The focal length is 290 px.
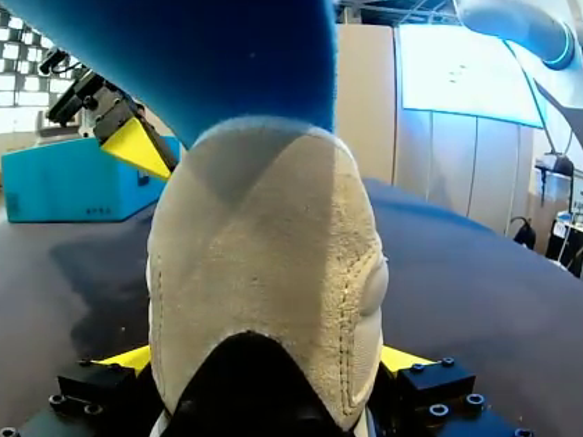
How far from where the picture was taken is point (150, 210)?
1.608 ft

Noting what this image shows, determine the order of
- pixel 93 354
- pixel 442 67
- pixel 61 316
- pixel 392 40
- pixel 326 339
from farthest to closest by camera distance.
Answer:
pixel 392 40
pixel 442 67
pixel 61 316
pixel 93 354
pixel 326 339

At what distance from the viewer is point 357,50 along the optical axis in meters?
1.985

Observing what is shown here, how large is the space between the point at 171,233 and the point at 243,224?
0.021 m

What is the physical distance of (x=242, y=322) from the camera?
0.228 feet

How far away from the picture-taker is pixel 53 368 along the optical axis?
0.366 ft

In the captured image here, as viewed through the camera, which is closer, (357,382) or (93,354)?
(357,382)

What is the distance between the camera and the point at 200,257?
73mm

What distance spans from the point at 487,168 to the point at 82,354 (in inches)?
110.98

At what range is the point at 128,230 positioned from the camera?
1.208 feet

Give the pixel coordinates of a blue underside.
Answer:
[161, 7]

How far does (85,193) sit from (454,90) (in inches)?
80.19

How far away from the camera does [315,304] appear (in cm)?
7.2

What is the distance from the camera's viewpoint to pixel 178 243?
75 millimetres

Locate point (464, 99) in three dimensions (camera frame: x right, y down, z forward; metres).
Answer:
(1.148, -0.793, 1.578)

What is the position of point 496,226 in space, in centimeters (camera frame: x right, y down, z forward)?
(193.4, 4.9, 227.6)

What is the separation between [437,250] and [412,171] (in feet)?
6.654

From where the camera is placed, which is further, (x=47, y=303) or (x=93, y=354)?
(x=47, y=303)
